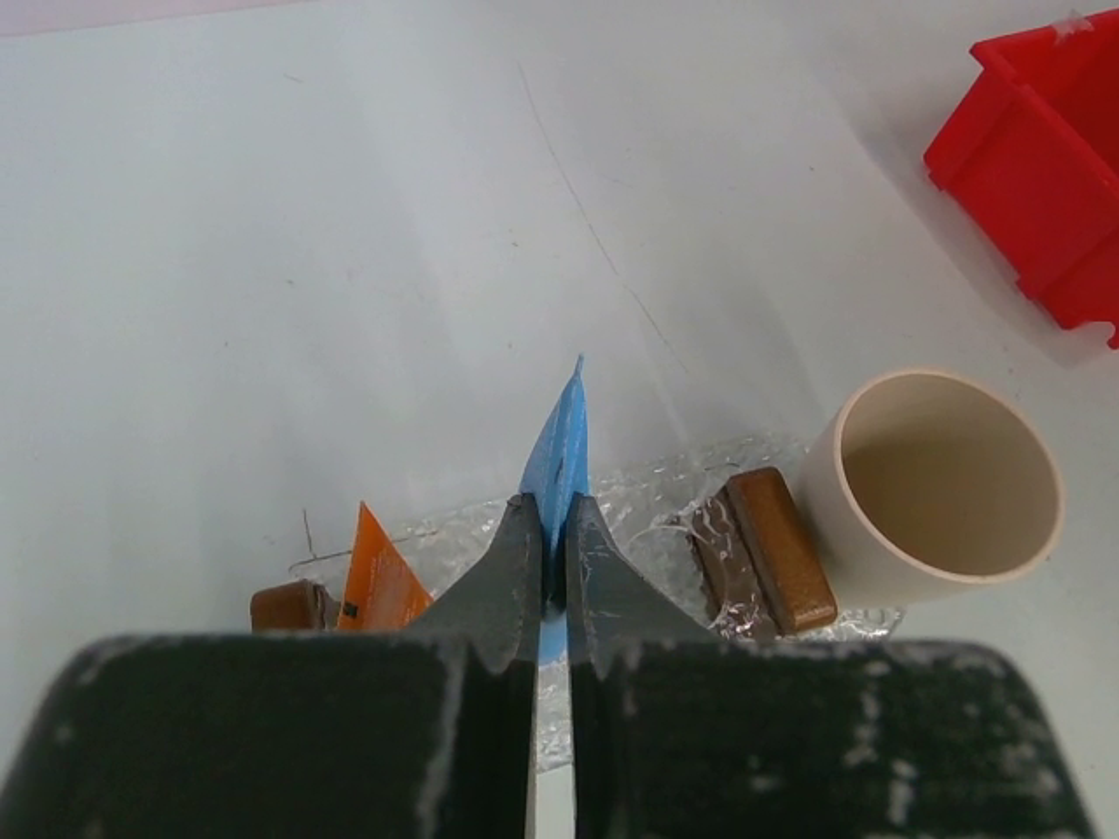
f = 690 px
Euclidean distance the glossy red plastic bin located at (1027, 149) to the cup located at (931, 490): 23.0 cm
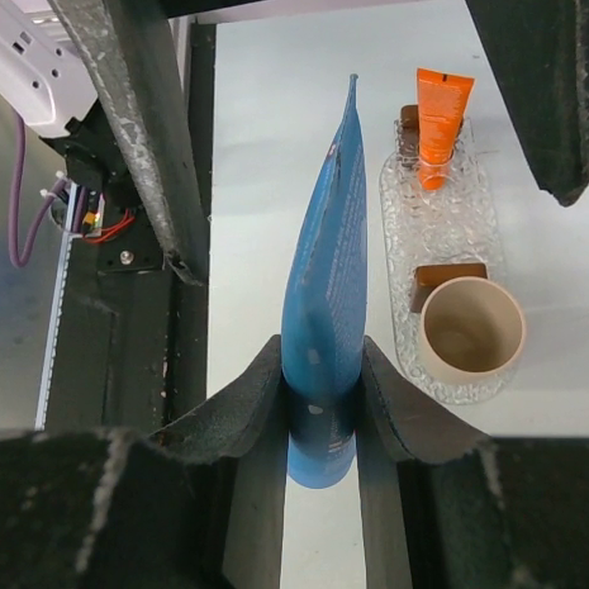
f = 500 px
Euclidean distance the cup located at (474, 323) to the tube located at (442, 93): 19.7 cm
